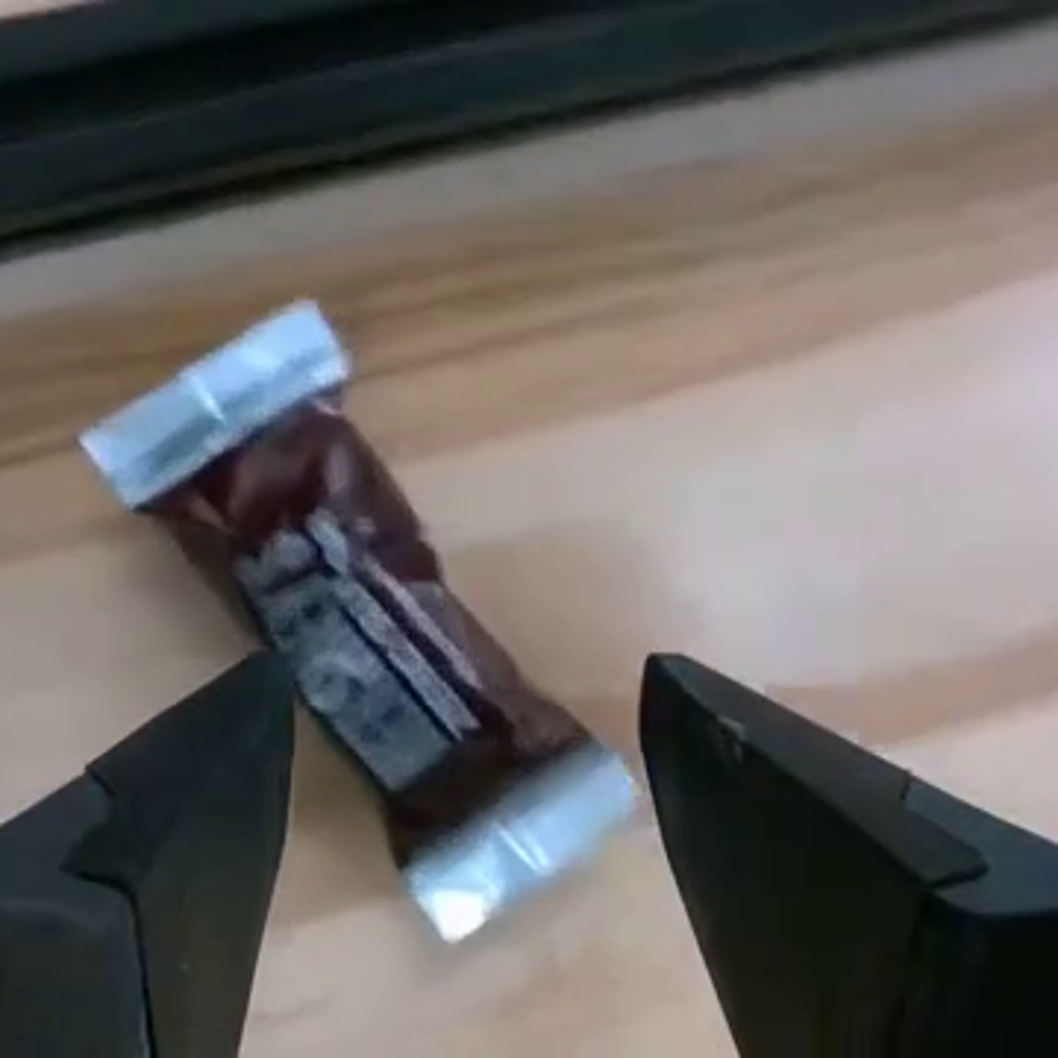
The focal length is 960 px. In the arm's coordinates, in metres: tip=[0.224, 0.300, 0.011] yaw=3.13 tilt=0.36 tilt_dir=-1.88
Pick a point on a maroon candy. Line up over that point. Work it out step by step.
Maroon candy: pixel (357, 653)
Going straight down, the gripper lands at: (474, 696)
Offset right in the picture ≈ -0.014 m
Offset up in the picture ≈ 0.005 m
Picture right, in the arm's axes = (cos(yaw), sin(yaw)) = (cos(3.13), sin(3.13)) = (-1.000, 0.012)
Picture up, in the arm's axes = (-sin(yaw), cos(yaw)) = (-0.012, -1.000)
Move = offset right · picture right + offset up · picture up = -0.014 · (-1.000, 0.012) + 0.005 · (-0.012, -1.000) = (0.014, -0.005) m
Goal = tip + move = (0.224, 0.300) + (0.014, -0.005) = (0.238, 0.295) m
Length of the move = √(0.014² + (-0.005)²) = 0.015 m
Lined up before moving (within 0.02 m)? 0.015 < 0.02, so yes
